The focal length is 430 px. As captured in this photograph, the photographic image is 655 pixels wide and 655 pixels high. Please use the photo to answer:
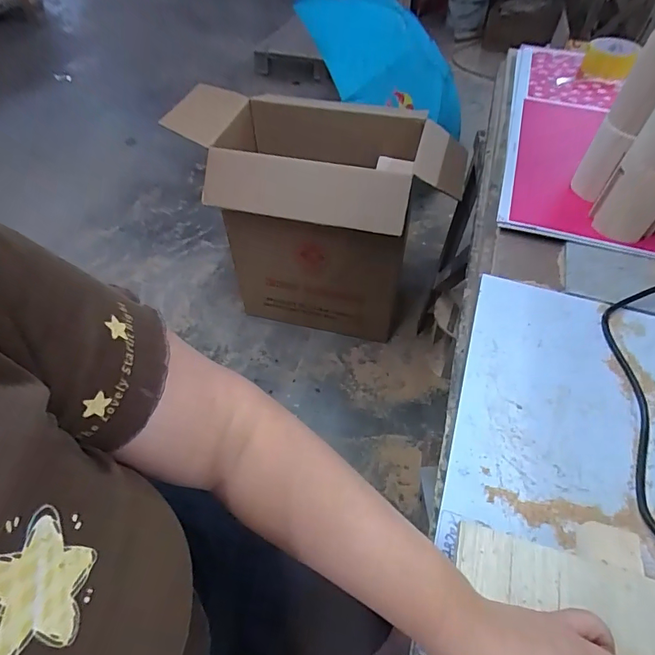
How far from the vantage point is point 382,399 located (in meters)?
1.236

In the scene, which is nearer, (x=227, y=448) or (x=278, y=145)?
(x=227, y=448)

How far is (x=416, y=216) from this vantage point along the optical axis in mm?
1937

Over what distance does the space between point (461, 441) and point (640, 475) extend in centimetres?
15.9

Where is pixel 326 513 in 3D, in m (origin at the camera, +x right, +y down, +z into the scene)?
(-0.001, 0.115, 0.266)

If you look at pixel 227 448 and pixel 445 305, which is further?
pixel 445 305

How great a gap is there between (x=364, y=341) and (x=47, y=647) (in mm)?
1240

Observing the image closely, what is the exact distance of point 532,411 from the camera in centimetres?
42.7

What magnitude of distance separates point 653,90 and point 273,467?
66.0 cm

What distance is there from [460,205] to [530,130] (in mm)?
206

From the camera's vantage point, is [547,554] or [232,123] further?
[232,123]

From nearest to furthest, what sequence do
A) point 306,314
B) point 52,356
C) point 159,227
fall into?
point 52,356
point 306,314
point 159,227

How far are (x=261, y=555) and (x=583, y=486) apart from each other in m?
0.310

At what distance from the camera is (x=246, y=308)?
4.683 feet

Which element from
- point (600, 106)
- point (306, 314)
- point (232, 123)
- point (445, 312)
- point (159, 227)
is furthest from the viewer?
point (159, 227)

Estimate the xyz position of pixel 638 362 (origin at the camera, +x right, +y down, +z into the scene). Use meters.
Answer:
(0.339, 0.038, 0.467)

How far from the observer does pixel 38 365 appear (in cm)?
17.4

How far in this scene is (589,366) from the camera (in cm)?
46.3

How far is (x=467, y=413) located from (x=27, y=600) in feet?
1.214

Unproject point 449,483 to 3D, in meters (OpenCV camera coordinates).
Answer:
(0.108, 0.138, 0.378)

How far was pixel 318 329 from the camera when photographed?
139.2cm

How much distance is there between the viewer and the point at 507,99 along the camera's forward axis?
1042mm

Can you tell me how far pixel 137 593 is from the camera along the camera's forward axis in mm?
191
